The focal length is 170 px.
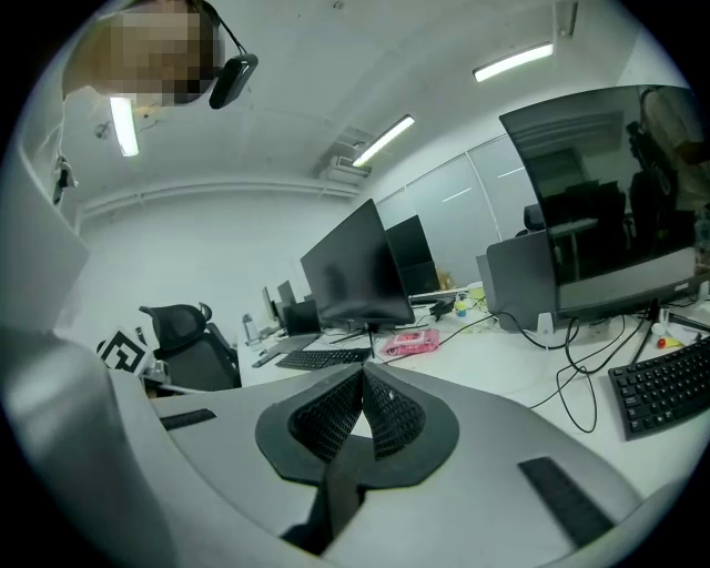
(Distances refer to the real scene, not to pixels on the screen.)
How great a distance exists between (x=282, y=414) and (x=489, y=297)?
57.4cm

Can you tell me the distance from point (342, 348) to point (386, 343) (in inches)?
8.16

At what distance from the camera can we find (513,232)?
1.807 m

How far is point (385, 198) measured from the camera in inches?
121.73

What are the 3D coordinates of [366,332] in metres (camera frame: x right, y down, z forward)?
(0.014, 0.226, 0.744)

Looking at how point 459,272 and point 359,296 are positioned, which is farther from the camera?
point 459,272

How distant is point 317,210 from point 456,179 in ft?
8.294

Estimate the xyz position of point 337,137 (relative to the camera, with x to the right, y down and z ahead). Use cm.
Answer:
(-45.1, -254.8, 235.9)

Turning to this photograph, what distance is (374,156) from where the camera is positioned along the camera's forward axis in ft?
9.779

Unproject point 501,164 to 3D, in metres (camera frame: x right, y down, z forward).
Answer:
(1.922, -1.643, 1.627)

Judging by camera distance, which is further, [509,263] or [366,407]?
[509,263]

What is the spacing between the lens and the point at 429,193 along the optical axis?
2.486m

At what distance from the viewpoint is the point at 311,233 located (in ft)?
9.584

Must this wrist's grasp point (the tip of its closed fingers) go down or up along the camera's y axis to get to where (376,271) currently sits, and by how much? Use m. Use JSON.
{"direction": "up", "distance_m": 0.086}

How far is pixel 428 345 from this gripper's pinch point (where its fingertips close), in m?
0.407

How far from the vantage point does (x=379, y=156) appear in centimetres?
290.0

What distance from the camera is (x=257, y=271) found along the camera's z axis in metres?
2.222

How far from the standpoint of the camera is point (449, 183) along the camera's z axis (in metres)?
2.223

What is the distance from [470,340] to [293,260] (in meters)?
2.702

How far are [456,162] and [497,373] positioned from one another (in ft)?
9.655

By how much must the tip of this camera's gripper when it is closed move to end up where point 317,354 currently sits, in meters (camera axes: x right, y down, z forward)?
(-0.177, 0.235, 0.522)

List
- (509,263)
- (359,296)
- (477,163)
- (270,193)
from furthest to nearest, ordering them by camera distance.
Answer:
(270,193) → (477,163) → (359,296) → (509,263)

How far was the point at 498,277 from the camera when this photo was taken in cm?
35.7

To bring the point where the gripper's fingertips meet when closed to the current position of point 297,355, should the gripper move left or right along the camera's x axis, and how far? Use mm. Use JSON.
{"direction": "left", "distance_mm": 281}

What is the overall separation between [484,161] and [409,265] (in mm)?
2448

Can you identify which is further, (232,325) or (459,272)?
(459,272)

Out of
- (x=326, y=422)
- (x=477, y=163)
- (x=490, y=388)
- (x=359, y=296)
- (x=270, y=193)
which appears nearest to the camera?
(x=326, y=422)
